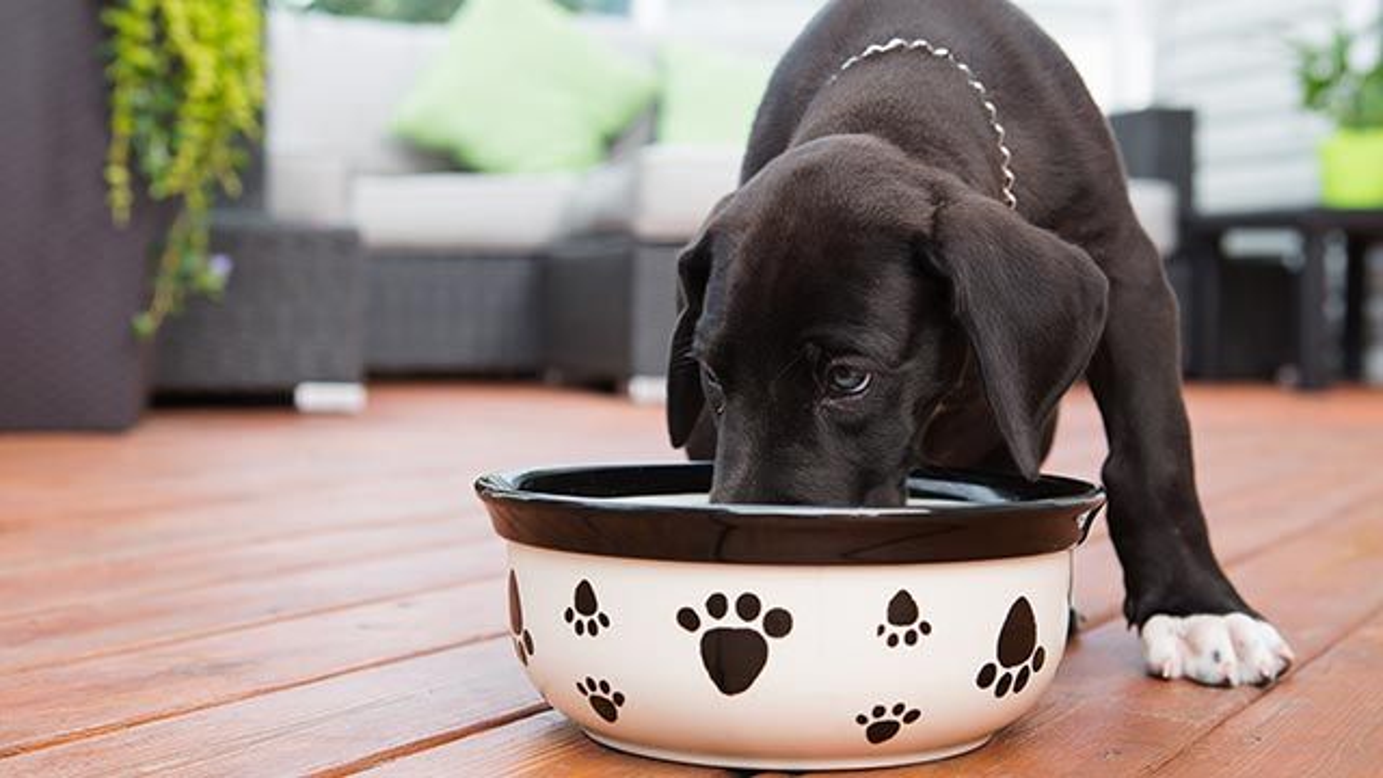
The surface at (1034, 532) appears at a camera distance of 92.2 centimeters.
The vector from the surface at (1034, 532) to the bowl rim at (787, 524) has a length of 9.4 centimeters.
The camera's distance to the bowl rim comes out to 87.9 centimeters.
